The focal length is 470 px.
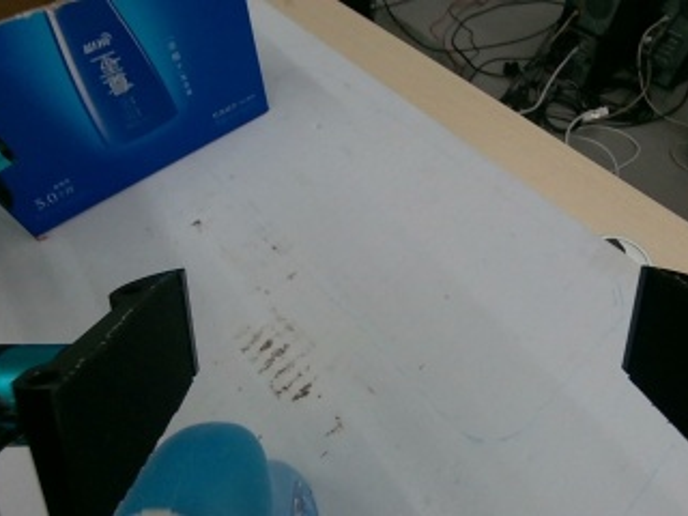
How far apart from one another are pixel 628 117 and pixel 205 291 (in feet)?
4.95

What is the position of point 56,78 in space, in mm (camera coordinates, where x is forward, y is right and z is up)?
(337, -205, 128)

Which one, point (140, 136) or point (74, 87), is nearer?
point (74, 87)

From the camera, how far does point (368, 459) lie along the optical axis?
0.30 m

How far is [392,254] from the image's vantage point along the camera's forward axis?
0.38m

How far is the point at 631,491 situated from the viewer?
10.93 inches

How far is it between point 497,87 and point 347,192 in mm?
1318

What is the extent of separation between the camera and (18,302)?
37.7 centimetres

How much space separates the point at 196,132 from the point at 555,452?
0.40 m

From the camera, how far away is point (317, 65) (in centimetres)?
52.3

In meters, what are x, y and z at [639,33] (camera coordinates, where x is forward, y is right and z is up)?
(1.335, 0.869, 0.661)

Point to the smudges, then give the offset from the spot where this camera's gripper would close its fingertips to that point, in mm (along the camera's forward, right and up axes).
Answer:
(280, 360), offset (226, -58, -67)

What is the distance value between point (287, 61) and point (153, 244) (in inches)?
10.47

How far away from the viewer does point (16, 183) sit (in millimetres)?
369

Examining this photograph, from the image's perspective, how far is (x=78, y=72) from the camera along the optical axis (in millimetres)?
343

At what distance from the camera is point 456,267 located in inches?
14.58

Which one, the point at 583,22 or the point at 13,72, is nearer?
the point at 13,72

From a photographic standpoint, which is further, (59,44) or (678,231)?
(678,231)
